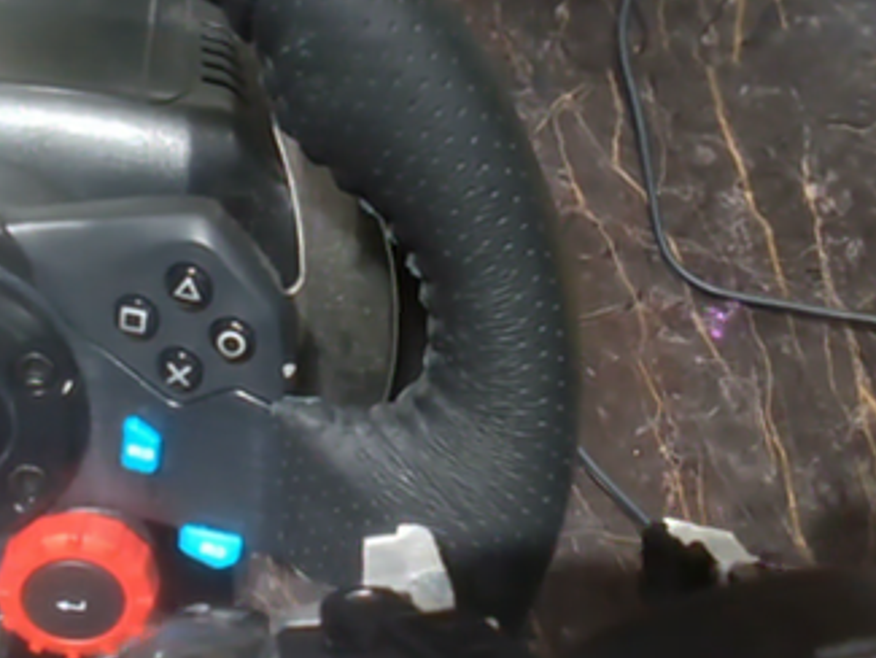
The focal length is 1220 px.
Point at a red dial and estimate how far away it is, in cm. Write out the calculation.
Pixel: (76, 581)
Opposite edges: (2, 568), (155, 601)
Apparent size = √((155 - 2)² + (601 - 568)²) = 157 px
Physical size ≈ 3.4 cm
Depth = focal length × physical size / apparent size = 1220 × 3.4 / 157 = 26.4 cm
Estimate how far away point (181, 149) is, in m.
0.296
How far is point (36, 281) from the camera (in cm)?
24.9
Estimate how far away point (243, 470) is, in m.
0.261
